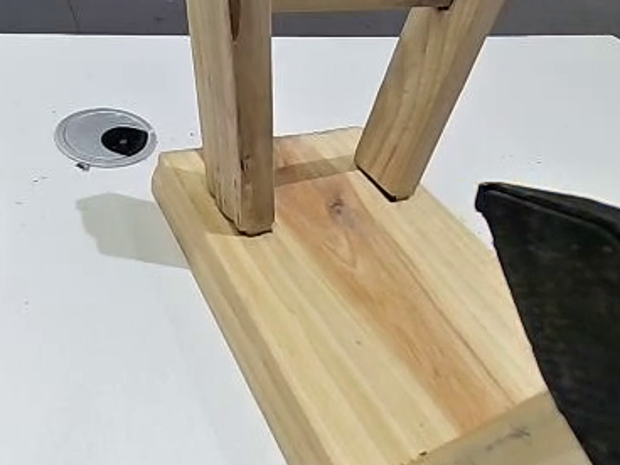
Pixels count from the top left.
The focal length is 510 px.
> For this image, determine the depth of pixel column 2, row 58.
Around 335 mm.
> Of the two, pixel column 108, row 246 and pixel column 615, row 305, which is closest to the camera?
Pixel column 615, row 305.
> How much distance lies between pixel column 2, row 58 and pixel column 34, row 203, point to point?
Around 159 mm.
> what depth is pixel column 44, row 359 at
Around 193 mm.
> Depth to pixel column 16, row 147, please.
Around 275 mm.
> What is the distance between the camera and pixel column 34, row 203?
Around 248 mm.
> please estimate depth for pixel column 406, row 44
Around 262 mm.
